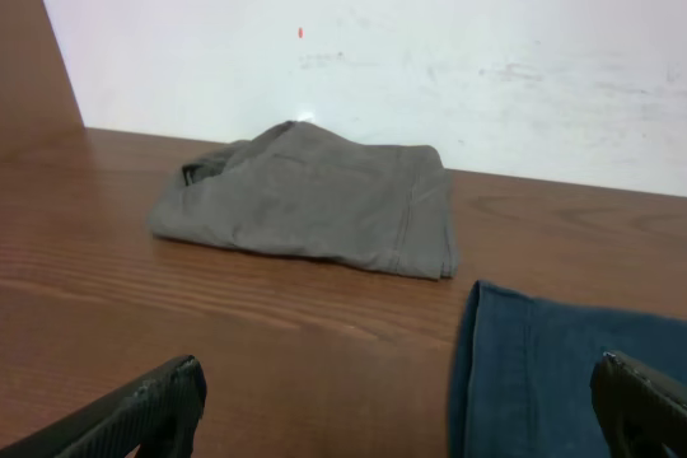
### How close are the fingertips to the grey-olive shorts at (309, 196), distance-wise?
The gap is 36.0 centimeters.

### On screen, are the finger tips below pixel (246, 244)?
Yes.

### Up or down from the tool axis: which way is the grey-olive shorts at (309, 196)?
Move the gripper down.

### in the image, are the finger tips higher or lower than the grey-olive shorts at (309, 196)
In the image, the finger tips appear lower than the grey-olive shorts at (309, 196).

